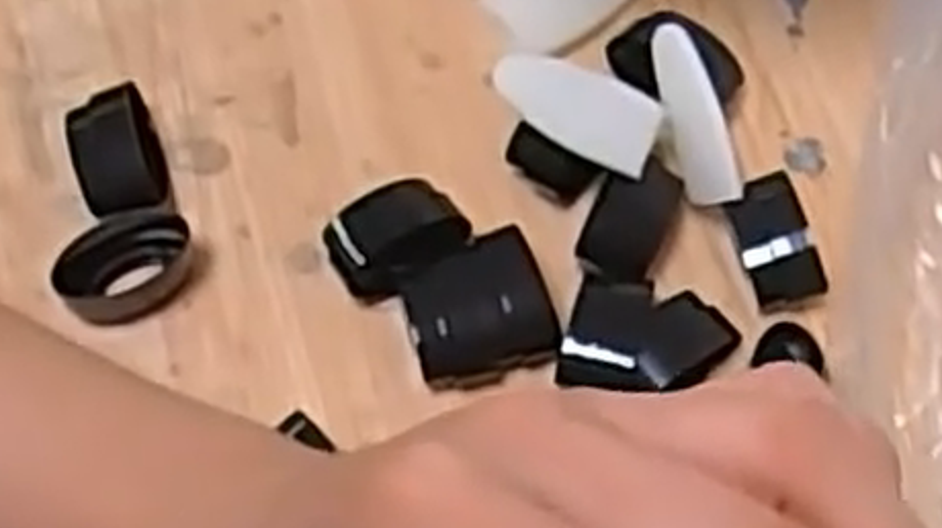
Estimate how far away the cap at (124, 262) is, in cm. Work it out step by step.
Edge pixels: (50, 271), (194, 271)
Physical size ≈ 3.5 cm
Size in pixels = 194 - 50 = 144 px
Focal length ≈ 1540 px
Depth = focal length × physical size / size in pixels = 1540 × 3.5 / 144 = 37.4 cm
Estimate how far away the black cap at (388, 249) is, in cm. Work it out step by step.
Edge pixels: (337, 275), (448, 197)
Physical size ≈ 3.4 cm
Size in pixels = √((448 - 337)² + (275 - 197)²) = 136 px
Depth = focal length × physical size / size in pixels = 1540 × 3.4 / 136 = 38.5 cm
